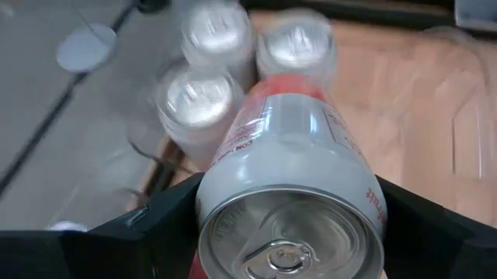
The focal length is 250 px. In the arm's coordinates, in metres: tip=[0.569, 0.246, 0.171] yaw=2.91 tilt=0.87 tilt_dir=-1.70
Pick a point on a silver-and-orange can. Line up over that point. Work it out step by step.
Silver-and-orange can: at (299, 178)
Where the gripper would land: (274, 185)
Gap right in the image ~ 0.009 m
Gap up in the image ~ -0.011 m, ignoring height (the point only appears above the landing spot because of the viewpoint)
Image right, in the arm's axes = (cos(yaw), sin(yaw)) = (cos(2.91), sin(2.91)) = (-0.973, 0.230)
Image up, in the arm's axes = (-sin(yaw), cos(yaw)) = (-0.230, -0.973)
Move = gap right * image right + gap up * image up = 0.009 * (-0.973, 0.230) + (-0.011) * (-0.230, -0.973) = (-0.006, 0.013) m
New position = tip + move = (0.569, 0.246) + (-0.006, 0.013) = (0.563, 0.259) m
Length of the move = sqrt((-0.006)**2 + 0.013**2) = 0.014 m
Lined up before the move (within 0.02 m)? 0.014 < 0.02, so yes
